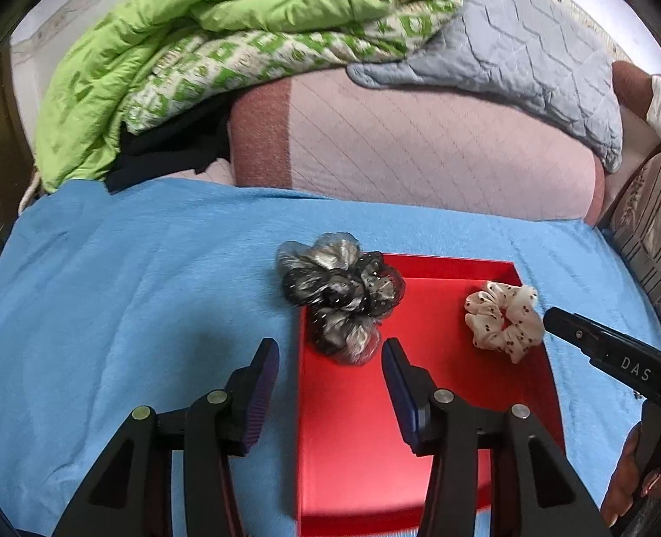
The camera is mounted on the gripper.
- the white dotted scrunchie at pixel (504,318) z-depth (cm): 21.9
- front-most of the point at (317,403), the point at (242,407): point at (242,407)
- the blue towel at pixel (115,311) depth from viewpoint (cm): 21.5
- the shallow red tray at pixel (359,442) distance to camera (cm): 17.2
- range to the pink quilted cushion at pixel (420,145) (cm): 33.1
